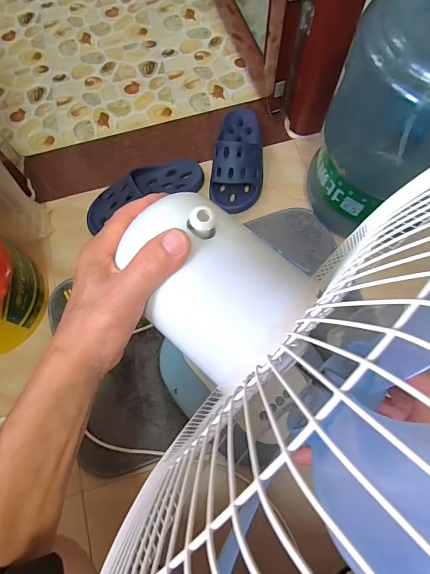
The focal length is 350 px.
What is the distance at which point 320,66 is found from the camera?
2.178 feet

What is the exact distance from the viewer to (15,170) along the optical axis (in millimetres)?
752

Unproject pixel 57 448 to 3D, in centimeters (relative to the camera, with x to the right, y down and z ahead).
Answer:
(-11.1, 11.3, 24.3)

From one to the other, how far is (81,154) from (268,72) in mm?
473

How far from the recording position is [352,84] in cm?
49.0

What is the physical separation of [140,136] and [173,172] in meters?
0.14

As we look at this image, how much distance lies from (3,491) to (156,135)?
78.6cm

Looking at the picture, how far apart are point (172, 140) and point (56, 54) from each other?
44.9cm

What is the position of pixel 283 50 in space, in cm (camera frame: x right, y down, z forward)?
(13.3, -45.9, 67.1)

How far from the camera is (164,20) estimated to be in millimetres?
972

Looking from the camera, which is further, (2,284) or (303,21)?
(303,21)

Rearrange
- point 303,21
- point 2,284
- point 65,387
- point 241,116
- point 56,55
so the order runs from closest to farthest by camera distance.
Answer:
1. point 65,387
2. point 2,284
3. point 303,21
4. point 241,116
5. point 56,55

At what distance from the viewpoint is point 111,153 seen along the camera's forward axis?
32.00 inches

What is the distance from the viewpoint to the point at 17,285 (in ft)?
1.97

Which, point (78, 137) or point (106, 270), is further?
point (78, 137)

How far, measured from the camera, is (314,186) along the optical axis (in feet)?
2.40

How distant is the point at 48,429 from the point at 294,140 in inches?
31.26

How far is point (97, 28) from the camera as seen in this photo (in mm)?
969

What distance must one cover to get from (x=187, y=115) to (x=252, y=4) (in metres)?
0.42

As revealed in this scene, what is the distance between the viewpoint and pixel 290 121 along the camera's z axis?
822mm

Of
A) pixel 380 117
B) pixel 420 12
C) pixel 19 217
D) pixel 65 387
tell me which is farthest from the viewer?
pixel 19 217

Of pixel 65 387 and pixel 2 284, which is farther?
pixel 2 284

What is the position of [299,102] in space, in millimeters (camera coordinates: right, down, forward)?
(187, -408, 763)
